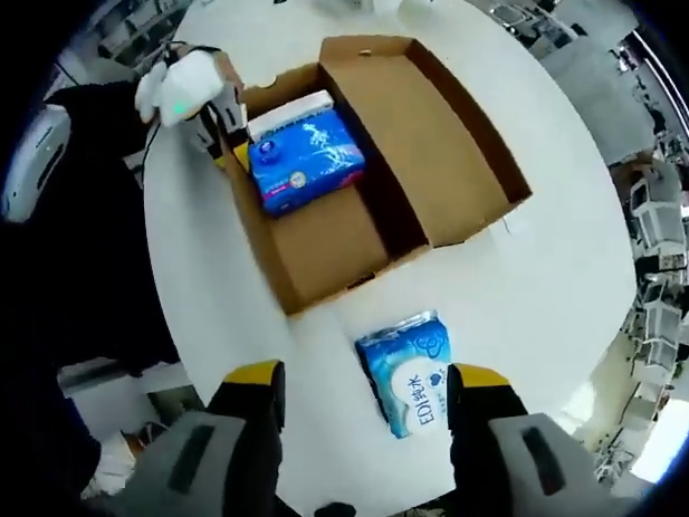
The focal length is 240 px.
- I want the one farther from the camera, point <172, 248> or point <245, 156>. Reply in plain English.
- Point <172, 248> lies farther out.
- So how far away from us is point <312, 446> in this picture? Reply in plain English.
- Its depth is about 28.4 cm.
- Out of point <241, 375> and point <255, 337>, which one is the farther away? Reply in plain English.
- Point <255, 337> is further.
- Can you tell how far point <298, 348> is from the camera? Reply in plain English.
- 30.0 cm, roughly.
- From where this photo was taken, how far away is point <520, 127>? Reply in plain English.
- Maybe 33.6 cm.
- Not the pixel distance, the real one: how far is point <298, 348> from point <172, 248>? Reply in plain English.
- 26.1 cm or so.
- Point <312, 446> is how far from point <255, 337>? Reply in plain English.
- I'd say 20.0 cm.
